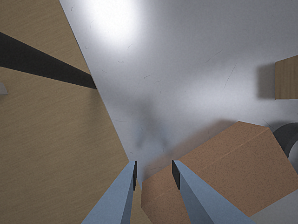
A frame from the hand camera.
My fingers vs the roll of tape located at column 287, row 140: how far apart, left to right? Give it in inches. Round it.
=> right by 7
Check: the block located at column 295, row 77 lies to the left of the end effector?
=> No.
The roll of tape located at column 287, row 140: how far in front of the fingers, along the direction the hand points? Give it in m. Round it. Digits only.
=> 0.01
